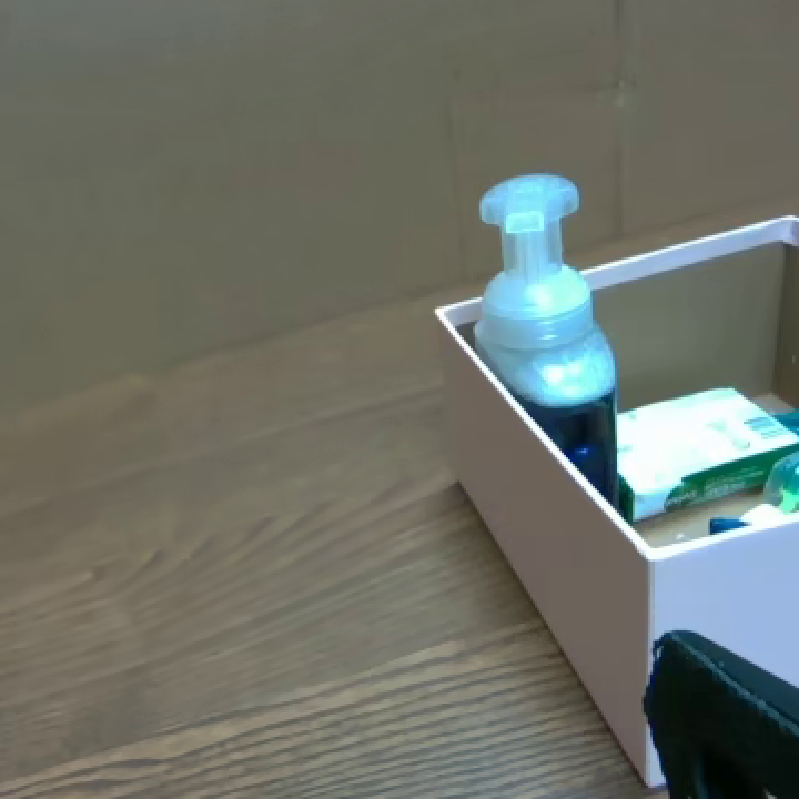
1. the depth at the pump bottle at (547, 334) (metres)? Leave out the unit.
0.275
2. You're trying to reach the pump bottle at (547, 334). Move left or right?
right
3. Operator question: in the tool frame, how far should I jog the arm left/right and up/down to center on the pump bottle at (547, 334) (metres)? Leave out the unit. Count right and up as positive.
(0.094, -0.025)
